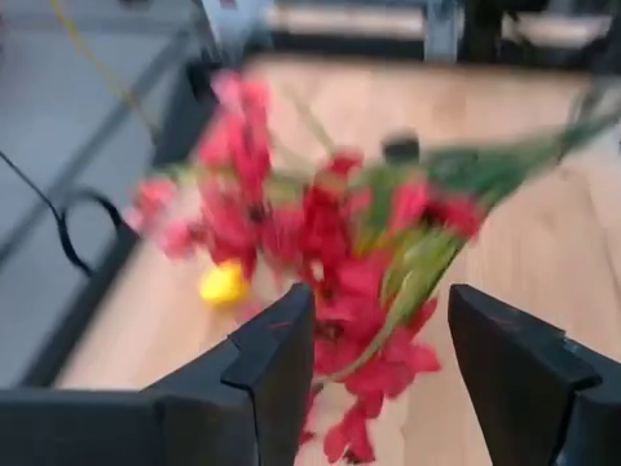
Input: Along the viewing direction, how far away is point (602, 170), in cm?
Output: 47.3 cm.
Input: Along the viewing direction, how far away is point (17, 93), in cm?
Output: 235.3 cm.
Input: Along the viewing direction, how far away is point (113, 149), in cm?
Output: 200.3 cm.
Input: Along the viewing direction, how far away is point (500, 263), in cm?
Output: 40.9 cm.
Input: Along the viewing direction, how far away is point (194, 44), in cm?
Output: 255.3 cm.
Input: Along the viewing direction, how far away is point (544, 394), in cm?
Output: 6.3 cm.
